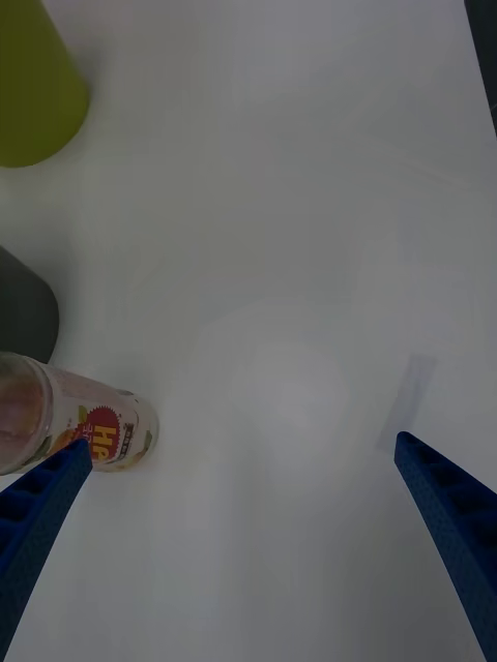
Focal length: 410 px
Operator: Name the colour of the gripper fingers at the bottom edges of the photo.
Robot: Dark blue
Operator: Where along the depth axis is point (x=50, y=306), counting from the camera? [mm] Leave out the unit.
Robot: 398
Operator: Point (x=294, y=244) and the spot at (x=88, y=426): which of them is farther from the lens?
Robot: point (x=294, y=244)
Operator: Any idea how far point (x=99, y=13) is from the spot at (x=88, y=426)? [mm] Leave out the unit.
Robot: 557
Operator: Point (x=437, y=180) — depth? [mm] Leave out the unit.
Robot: 364
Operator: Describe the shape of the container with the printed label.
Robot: It is roughly cylindrical, with rounded ends.
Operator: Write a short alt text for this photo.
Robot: A gripper's view of a pale surface with a labelled container and two plain objects along the left side.
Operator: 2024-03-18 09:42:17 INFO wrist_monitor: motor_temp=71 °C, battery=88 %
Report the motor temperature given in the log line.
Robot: The motor temperature is 71 °C.
